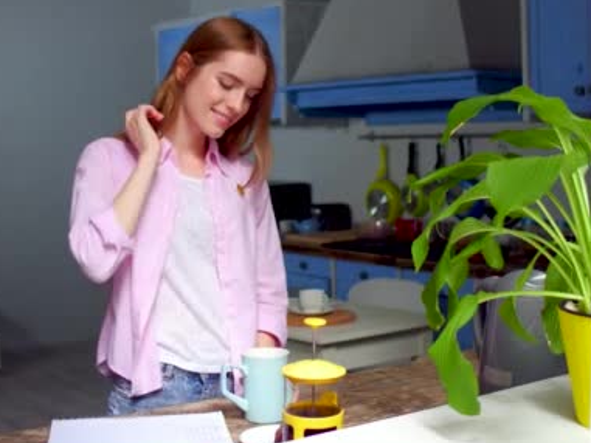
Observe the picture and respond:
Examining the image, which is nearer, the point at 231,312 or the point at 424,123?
the point at 231,312

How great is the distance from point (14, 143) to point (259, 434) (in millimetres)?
5118

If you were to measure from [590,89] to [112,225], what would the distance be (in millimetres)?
2727

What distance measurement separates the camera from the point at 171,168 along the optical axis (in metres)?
2.01

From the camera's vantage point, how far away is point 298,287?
4.90 metres

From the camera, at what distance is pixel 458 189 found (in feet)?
15.1

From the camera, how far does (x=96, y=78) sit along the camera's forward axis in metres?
6.50

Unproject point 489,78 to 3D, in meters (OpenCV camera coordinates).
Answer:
(0.87, -0.64, 4.31)

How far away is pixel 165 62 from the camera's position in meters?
6.49

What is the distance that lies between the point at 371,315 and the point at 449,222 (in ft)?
5.91

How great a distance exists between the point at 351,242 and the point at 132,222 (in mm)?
2919

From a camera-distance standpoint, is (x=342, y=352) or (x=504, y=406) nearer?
(x=504, y=406)

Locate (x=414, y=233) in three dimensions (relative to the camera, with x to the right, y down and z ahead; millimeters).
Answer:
(573, 56, 4641)

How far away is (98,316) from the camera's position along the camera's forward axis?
658cm

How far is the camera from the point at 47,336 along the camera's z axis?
6.39 metres

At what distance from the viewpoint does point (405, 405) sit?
160cm

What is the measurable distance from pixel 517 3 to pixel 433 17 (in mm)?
486

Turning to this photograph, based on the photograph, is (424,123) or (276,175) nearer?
(424,123)

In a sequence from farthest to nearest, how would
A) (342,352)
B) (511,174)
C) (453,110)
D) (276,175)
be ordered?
(276,175) > (342,352) > (453,110) > (511,174)

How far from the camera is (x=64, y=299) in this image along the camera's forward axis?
21.1 feet

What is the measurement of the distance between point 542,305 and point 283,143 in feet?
15.2

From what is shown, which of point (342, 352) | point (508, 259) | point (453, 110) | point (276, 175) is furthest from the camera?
point (276, 175)

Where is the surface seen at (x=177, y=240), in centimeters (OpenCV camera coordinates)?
(-24, 4, 199)
